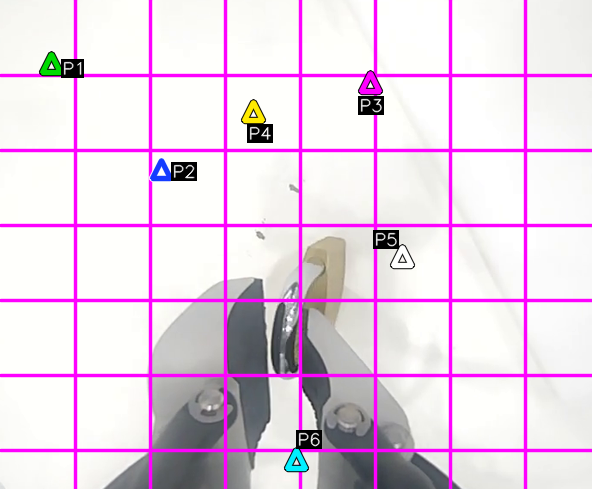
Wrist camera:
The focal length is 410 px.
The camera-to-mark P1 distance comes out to 0.172m.
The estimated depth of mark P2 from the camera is 0.173m.
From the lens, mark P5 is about 0.168m away.
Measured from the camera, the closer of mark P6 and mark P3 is mark P3.
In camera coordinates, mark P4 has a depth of 0.167m.
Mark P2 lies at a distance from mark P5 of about 0.104m.
